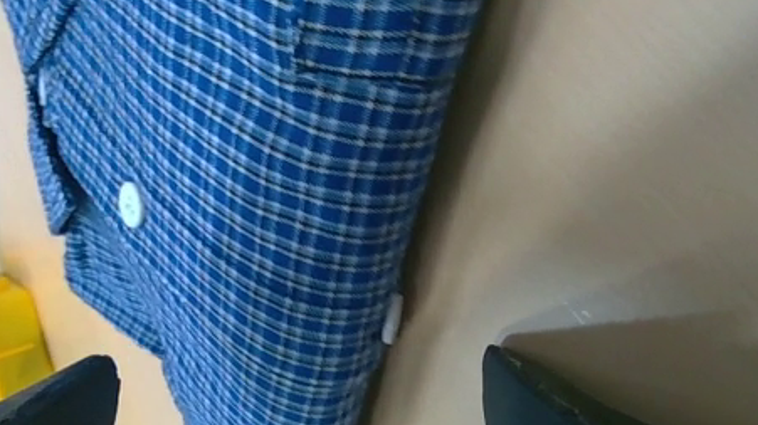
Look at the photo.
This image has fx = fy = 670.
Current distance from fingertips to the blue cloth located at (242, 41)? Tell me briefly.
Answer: Measured from the fingertips, the blue cloth located at (242, 41) is 70 millimeters away.
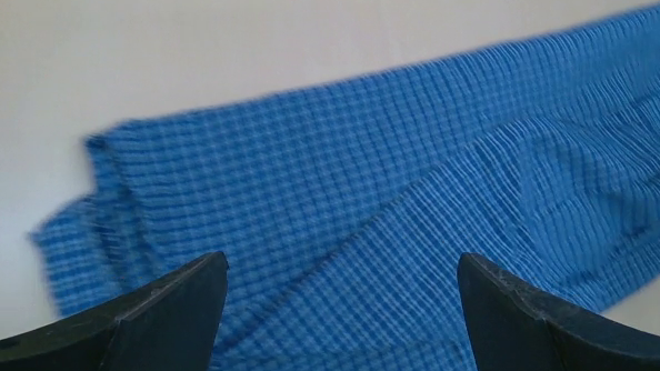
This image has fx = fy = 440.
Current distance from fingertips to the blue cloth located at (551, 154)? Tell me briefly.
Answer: Measured from the fingertips, the blue cloth located at (551, 154) is 263 millimeters away.
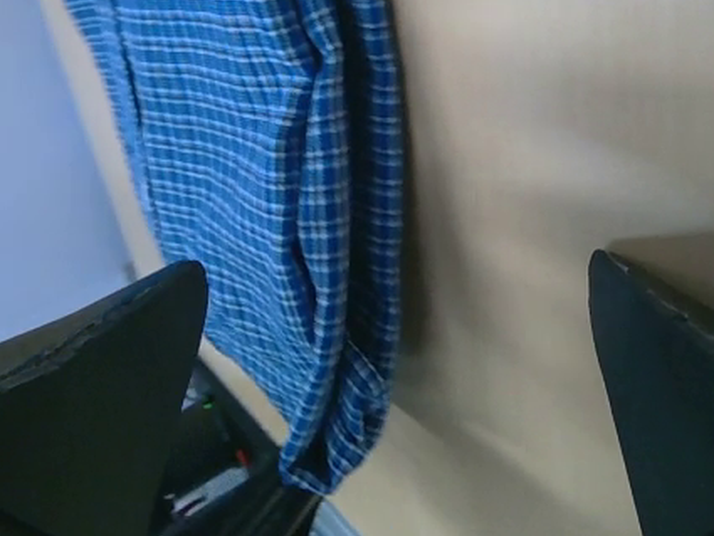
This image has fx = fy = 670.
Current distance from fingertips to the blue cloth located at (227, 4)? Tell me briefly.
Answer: Measured from the fingertips, the blue cloth located at (227, 4) is 86 millimeters away.
